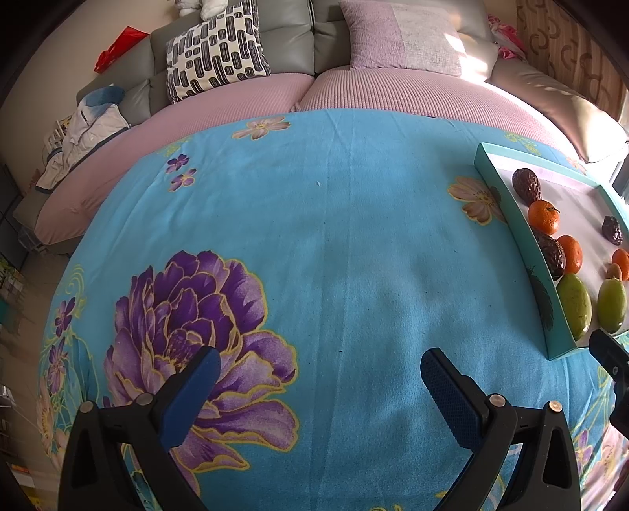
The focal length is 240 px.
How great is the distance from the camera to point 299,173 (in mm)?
229

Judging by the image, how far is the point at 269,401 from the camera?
0.407 ft

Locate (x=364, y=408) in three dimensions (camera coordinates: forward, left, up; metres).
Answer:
(0.117, -0.025, -0.072)

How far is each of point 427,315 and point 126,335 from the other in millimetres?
231

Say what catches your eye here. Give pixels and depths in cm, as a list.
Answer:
- tray (521, 231): 14.7 cm

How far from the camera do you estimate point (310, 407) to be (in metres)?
0.120

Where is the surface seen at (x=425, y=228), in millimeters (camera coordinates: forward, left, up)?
(177, -86, 39)

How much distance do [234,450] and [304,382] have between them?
6.1 centimetres

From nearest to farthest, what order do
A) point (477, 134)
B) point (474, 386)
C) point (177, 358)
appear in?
point (474, 386), point (177, 358), point (477, 134)

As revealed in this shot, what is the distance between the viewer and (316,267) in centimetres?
16.7

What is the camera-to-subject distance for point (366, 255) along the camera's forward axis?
16.9 centimetres

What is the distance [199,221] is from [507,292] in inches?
10.74

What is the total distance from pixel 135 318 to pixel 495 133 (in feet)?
1.728

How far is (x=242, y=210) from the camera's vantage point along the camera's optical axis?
209mm

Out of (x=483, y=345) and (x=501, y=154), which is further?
(x=501, y=154)

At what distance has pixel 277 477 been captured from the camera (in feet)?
0.323

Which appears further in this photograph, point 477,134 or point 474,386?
point 477,134

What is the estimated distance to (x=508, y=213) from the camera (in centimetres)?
16.5
